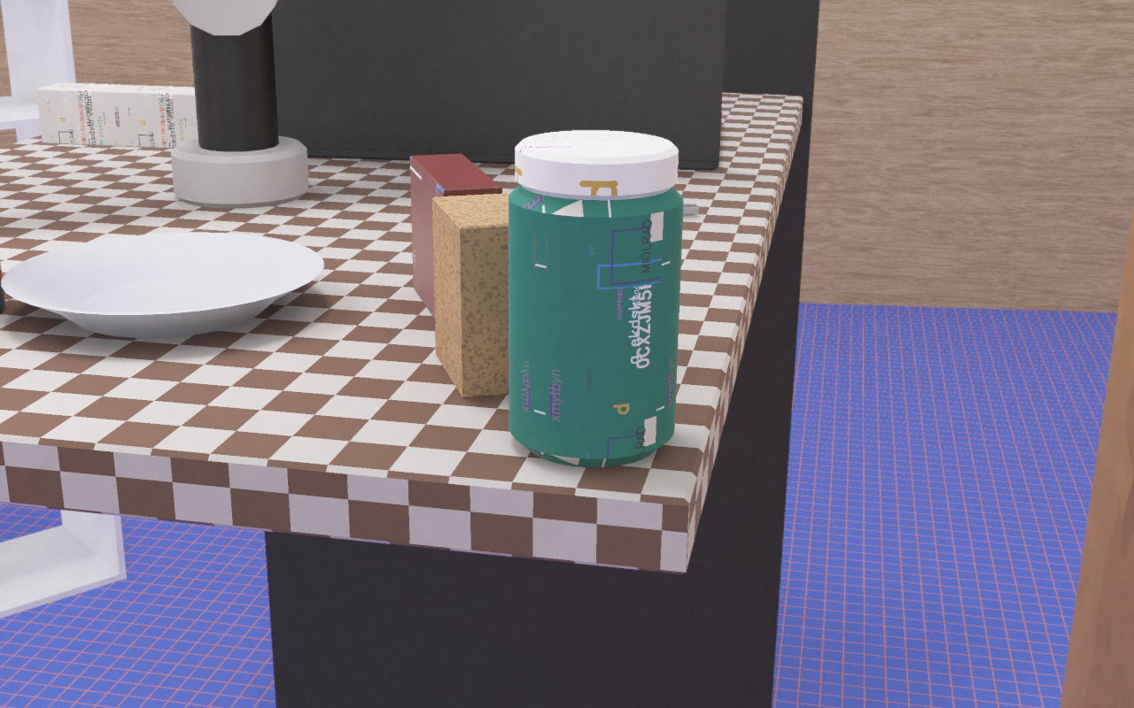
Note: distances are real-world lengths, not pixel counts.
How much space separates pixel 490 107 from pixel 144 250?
1.199 feet

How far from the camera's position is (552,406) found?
50.3cm

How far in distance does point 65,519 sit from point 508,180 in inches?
70.59

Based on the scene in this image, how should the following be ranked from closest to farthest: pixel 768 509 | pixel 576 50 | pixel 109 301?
pixel 109 301 < pixel 576 50 < pixel 768 509

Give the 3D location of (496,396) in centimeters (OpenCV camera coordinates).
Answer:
(-3.0, 1.8, 58.4)

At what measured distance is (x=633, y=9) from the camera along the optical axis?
98.8 cm

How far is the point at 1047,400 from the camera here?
3.241m

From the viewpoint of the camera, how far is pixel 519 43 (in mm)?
1012

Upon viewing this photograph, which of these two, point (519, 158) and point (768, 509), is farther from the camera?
point (768, 509)

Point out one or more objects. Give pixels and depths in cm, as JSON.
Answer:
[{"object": "plate", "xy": [163, 281], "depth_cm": 73.0}, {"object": "box", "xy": [117, 115], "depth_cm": 111.0}]

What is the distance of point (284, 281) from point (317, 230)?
0.157 metres

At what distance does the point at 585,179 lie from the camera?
47.5 centimetres

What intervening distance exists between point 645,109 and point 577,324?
56.9 centimetres

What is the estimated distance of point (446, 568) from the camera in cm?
169.8

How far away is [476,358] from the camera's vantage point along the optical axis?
57.6 centimetres

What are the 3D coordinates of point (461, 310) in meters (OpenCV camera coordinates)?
(-0.043, -0.018, 0.567)

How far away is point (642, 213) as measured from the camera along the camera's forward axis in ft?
1.578
